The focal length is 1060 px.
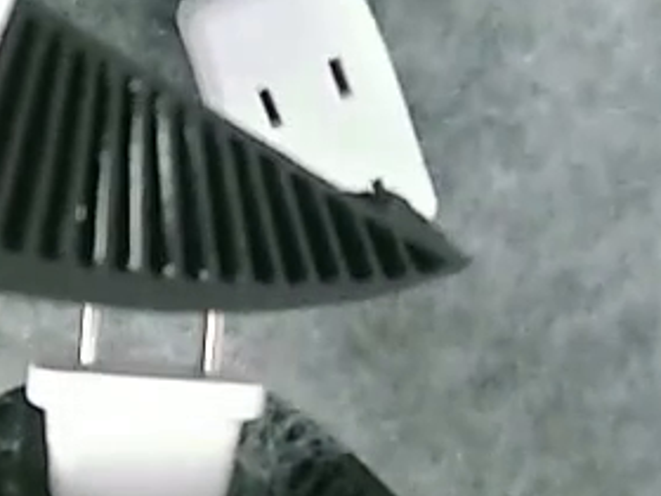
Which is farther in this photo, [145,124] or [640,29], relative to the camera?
[640,29]

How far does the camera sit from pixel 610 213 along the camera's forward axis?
21.3cm

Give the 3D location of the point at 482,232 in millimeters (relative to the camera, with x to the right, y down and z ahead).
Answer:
(29, -3, 209)

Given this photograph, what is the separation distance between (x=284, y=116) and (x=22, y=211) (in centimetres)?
8.9

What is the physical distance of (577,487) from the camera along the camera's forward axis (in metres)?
0.234

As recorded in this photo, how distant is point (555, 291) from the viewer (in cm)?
21.7

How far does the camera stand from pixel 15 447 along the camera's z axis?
4.35 inches

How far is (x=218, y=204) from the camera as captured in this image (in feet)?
0.344

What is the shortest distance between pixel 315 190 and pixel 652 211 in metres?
0.119

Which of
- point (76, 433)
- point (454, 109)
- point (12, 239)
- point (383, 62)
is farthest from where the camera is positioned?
point (454, 109)

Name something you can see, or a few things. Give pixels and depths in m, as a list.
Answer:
- white two-prong plug (142,459): 0.113 m
- white two-slot socket (303,95): 0.174 m

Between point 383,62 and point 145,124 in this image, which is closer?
point 145,124

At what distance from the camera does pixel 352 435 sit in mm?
219

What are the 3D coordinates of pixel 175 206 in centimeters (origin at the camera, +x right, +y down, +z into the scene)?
(-1.5, -0.4, 10.1)

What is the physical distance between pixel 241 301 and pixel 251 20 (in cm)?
7.5

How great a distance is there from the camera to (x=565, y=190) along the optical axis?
0.688 ft

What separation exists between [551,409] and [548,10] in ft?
0.267

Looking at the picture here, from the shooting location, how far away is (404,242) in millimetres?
122
